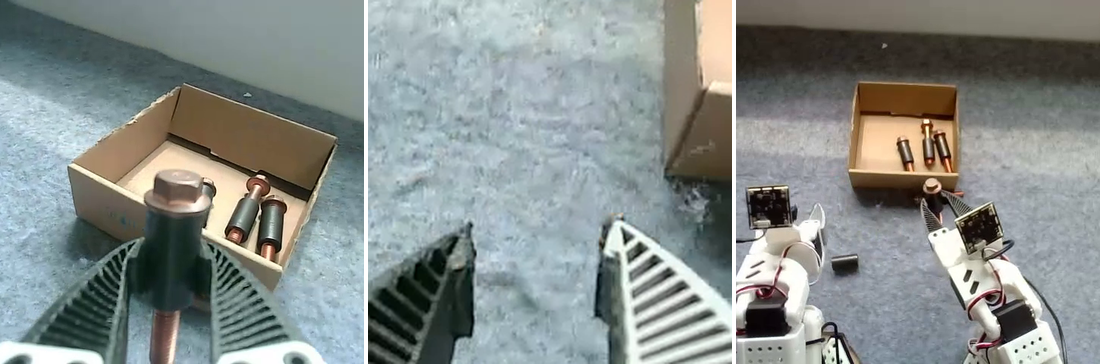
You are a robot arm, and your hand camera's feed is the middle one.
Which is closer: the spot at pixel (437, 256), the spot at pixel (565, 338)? The spot at pixel (437, 256)
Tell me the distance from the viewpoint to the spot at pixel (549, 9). 264 mm
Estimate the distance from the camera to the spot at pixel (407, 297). 113 mm
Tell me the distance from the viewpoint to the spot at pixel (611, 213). 224 mm
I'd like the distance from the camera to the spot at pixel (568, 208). 224 mm
